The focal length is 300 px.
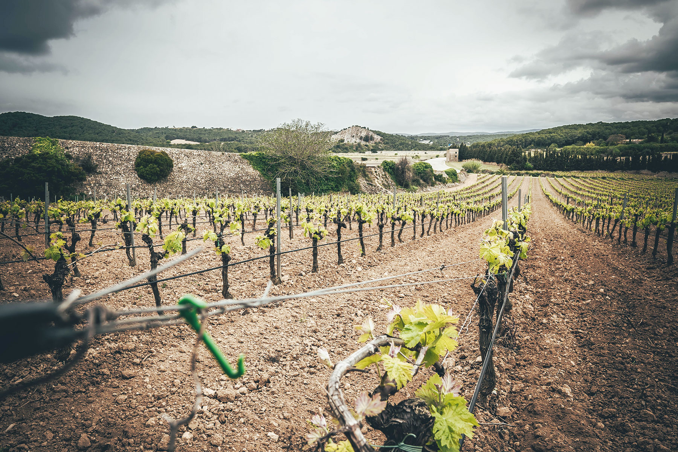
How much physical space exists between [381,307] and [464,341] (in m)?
1.76

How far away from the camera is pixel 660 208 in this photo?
16219mm

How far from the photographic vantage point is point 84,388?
13.5ft

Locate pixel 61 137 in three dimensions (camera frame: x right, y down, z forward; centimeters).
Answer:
(-4899, -1562, 5294)

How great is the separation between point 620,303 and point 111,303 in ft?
35.6

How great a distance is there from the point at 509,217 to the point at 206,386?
27.2 feet

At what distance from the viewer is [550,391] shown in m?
4.07

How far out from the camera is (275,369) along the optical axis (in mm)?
4602

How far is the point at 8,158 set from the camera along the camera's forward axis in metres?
27.5

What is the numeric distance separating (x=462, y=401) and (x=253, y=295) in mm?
6203

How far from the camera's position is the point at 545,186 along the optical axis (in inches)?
2266

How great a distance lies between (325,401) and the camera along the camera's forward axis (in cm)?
404

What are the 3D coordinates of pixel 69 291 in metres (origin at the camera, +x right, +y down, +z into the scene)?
(-6.33, 1.54, 7.04)

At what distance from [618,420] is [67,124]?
86435 millimetres

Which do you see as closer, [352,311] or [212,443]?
[212,443]

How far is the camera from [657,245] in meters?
10.4

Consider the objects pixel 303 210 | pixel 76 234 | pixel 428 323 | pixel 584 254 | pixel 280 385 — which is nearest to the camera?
pixel 428 323

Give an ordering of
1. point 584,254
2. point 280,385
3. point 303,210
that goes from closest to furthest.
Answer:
point 280,385 < point 584,254 < point 303,210

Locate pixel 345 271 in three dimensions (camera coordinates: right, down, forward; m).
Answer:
(0.22, 1.44, 9.61)

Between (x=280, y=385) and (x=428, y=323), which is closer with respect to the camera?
(x=428, y=323)

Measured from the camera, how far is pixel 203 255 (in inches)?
396

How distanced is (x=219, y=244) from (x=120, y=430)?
13.2 feet

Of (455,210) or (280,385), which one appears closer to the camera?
(280,385)
